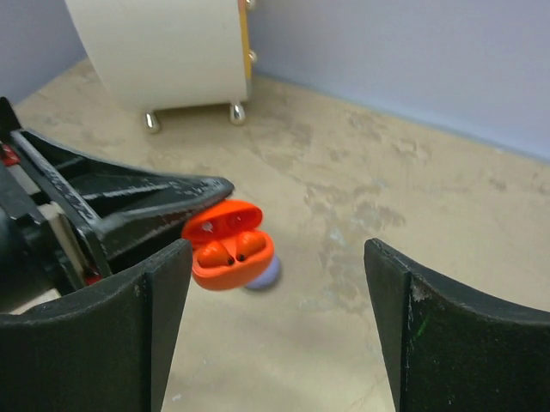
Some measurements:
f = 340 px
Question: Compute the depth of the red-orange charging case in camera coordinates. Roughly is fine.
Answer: 19 cm

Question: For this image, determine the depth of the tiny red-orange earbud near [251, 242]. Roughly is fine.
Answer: 19 cm

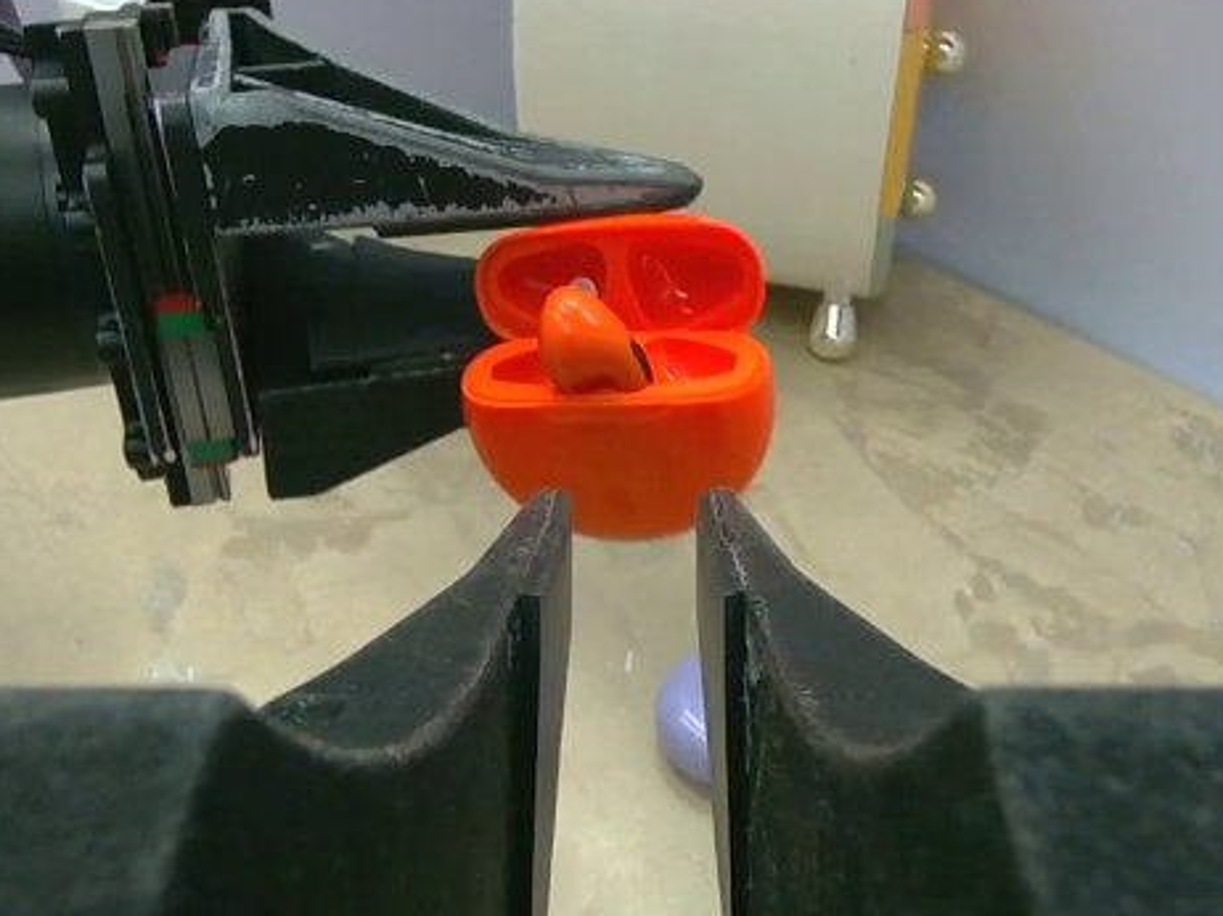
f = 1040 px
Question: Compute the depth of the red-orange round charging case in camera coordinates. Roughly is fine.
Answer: 16 cm

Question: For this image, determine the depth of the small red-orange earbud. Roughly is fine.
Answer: 15 cm

